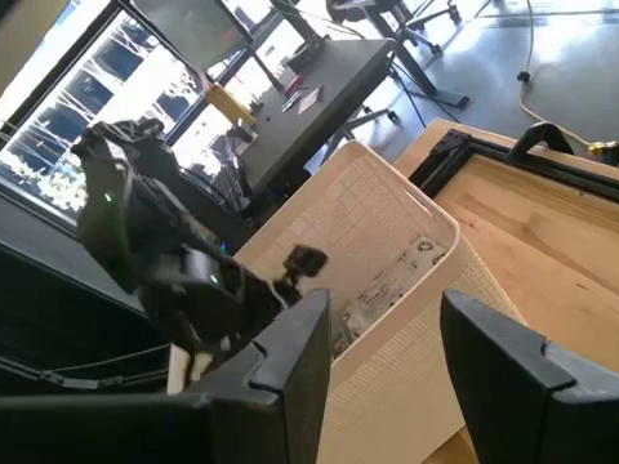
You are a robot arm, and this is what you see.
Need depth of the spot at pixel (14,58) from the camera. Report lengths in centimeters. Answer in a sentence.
The depth of the spot at pixel (14,58) is 307.8 cm.
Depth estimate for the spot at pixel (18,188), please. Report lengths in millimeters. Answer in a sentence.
The depth of the spot at pixel (18,188) is 3233 mm.
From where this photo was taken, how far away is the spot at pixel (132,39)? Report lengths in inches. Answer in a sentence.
In this image, the depth of the spot at pixel (132,39) is roughly 129.1 in.
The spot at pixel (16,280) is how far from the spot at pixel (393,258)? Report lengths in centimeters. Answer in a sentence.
The spot at pixel (393,258) and the spot at pixel (16,280) sit about 265.2 cm from each other.
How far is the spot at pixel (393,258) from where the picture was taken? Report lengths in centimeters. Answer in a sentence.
Relative to the camera, the spot at pixel (393,258) sits at a depth of 64.0 cm.
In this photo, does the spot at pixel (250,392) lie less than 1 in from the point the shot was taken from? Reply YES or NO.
NO
